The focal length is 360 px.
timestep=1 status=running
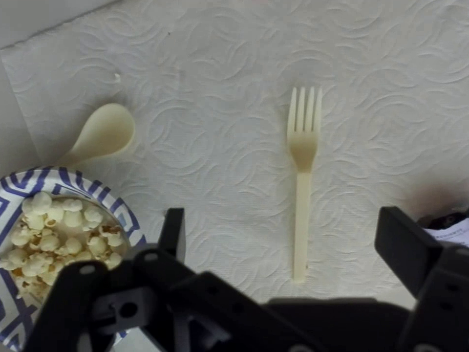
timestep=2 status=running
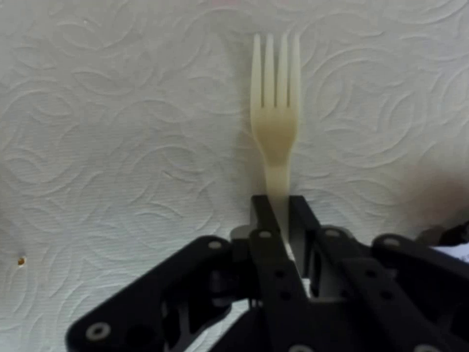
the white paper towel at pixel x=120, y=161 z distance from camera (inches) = 7.1
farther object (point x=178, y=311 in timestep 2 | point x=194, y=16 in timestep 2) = point x=194, y=16 in timestep 2
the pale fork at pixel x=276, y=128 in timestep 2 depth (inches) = 6.7
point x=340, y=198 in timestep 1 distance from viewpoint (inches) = 10.8
